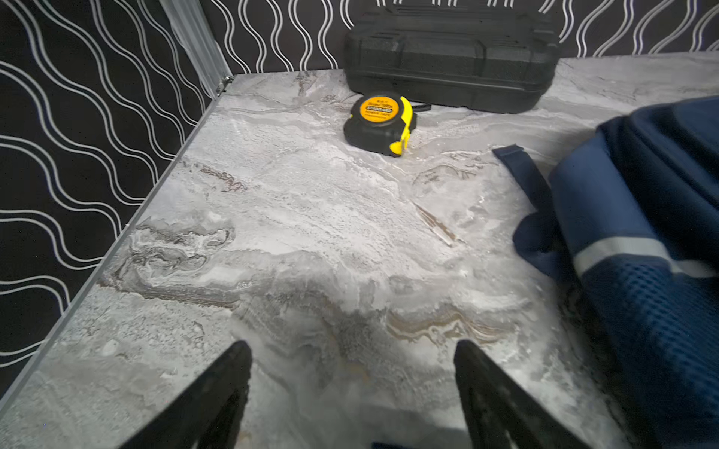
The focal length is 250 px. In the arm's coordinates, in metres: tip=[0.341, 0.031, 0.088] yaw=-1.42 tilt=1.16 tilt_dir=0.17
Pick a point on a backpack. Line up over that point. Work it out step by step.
Backpack: at (642, 218)
Where the gripper would land: (363, 390)
Offset right in the picture ≈ 0.183 m
Offset up in the picture ≈ 0.079 m
Picture right, in the arm's axes = (cos(yaw), sin(yaw)) = (cos(-1.42), sin(-1.42)) = (0.150, -0.989)
Picture up, in the arm's axes = (-sin(yaw), cos(yaw)) = (0.989, 0.150)
Move = offset right × picture right + offset up × picture up = 0.183 × (0.150, -0.989) + 0.079 × (0.989, 0.150) = (0.106, -0.169) m
Goal = tip + move = (0.341, 0.031) + (0.106, -0.169) = (0.447, -0.138) m
Length of the move = √(0.106² + (-0.169)²) = 0.199 m
Lined up already (within 0.02 m)? 0.199 ≥ 0.02, so no
